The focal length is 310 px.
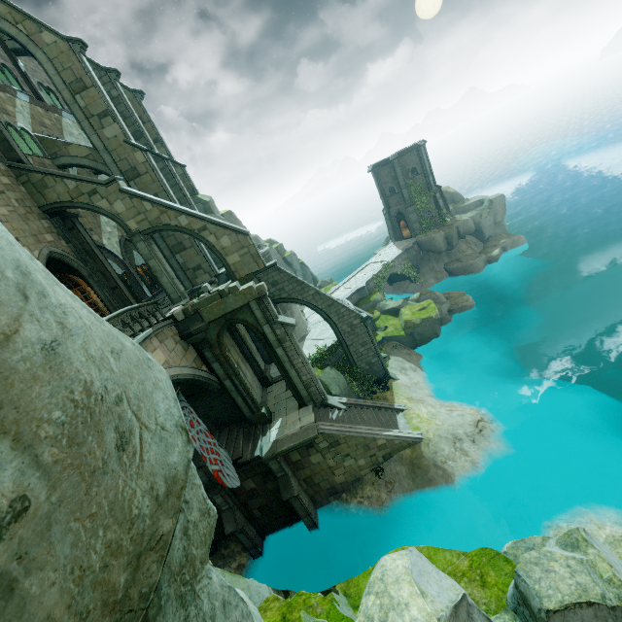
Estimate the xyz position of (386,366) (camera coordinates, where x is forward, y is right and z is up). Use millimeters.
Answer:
(22547, 5461, -4051)

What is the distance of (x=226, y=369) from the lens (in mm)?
16844

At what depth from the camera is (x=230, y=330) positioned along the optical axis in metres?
20.3

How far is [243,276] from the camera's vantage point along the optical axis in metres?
19.3

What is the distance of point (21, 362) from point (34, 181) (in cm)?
2208

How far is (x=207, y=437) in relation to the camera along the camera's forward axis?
13555 mm

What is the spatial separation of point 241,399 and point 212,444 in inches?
154

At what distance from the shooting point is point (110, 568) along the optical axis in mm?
1024

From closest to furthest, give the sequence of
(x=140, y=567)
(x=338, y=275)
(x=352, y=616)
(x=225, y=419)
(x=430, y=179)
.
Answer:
(x=140, y=567) → (x=352, y=616) → (x=225, y=419) → (x=430, y=179) → (x=338, y=275)

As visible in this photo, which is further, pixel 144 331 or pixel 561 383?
pixel 561 383

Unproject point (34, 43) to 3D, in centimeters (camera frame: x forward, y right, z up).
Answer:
(1794, -1595, 1544)

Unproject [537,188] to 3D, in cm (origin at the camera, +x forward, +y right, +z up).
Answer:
(7350, 5363, 2906)

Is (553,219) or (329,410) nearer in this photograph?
(329,410)

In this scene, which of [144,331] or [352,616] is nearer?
[352,616]

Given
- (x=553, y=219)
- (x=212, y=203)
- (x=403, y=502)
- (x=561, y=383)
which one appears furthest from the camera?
(x=553, y=219)

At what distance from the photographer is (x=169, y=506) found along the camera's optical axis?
1306mm

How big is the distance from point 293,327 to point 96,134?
58.0ft

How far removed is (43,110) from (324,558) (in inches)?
1306

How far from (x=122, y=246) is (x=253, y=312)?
14.1 metres

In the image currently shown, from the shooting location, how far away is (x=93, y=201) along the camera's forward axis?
56.1ft

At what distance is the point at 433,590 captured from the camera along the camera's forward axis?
6.22 metres

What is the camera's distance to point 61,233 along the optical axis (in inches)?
689

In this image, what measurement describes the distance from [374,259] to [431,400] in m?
21.1
